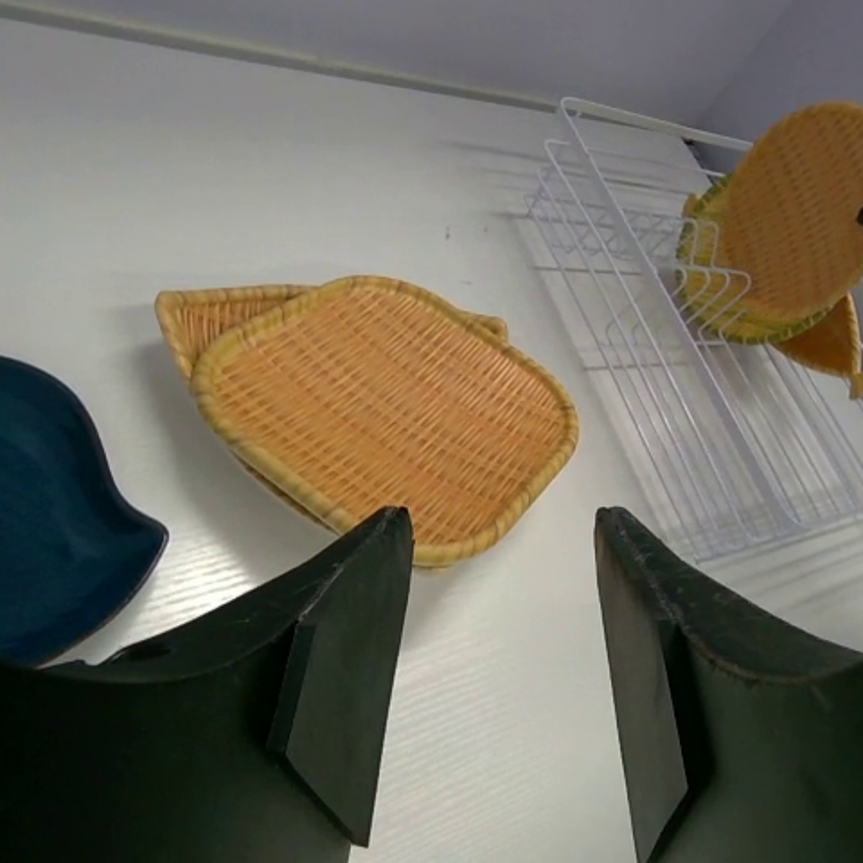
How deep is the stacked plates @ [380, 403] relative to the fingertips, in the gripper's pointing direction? approximately 7.2 in
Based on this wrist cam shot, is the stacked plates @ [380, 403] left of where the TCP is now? yes
